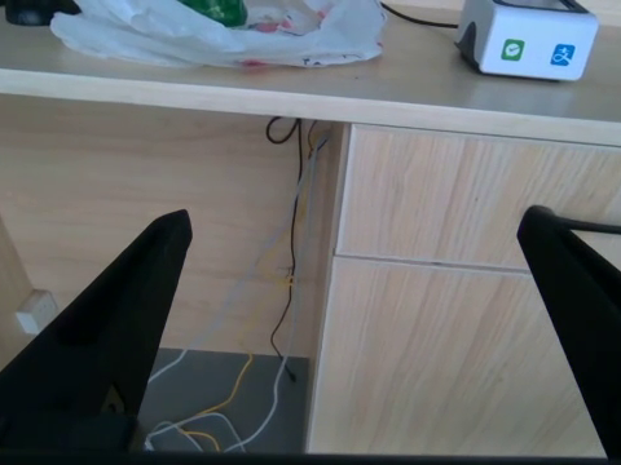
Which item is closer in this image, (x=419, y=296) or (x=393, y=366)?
(x=419, y=296)

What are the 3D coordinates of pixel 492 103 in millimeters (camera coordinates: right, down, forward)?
(141, -100, 324)

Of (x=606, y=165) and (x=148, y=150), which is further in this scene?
(x=148, y=150)

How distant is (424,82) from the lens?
350 millimetres

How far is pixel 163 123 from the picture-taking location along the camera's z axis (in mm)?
799

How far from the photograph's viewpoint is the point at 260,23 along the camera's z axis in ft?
1.329

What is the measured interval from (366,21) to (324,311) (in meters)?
0.281

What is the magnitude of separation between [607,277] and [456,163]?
0.262m

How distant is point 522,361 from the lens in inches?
18.76

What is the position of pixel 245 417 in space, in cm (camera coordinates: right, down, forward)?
(-15.9, 45.3, 102.2)

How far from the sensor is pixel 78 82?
1.096ft

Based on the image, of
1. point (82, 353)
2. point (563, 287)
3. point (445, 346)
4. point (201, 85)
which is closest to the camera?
point (82, 353)

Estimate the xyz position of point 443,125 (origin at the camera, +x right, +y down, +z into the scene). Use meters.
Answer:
(0.102, -0.082, 0.324)

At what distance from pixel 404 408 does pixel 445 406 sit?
52 mm

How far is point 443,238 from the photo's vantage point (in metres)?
0.397

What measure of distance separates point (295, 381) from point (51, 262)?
26.10 inches

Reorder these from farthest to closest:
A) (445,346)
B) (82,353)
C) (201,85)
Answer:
(445,346) > (201,85) > (82,353)

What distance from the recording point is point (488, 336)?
0.455 m

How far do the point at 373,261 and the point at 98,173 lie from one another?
0.689 metres

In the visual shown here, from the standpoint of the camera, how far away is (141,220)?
0.929 metres

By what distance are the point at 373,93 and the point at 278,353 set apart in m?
0.937

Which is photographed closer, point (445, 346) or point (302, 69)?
point (302, 69)

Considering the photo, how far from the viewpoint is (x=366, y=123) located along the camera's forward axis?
32.7cm
